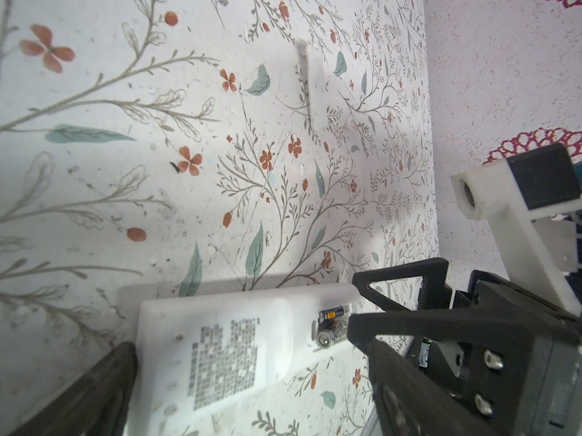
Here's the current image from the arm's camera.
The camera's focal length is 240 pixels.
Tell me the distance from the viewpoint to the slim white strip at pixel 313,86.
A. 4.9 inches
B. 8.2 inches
B.
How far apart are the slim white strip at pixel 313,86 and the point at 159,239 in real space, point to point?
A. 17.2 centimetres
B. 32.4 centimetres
A.
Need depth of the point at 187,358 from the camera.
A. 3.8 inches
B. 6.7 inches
A.
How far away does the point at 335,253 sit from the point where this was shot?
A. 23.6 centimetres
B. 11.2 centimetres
A.
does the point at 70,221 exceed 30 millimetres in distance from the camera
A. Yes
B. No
A.
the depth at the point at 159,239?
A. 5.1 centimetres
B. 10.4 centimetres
B.
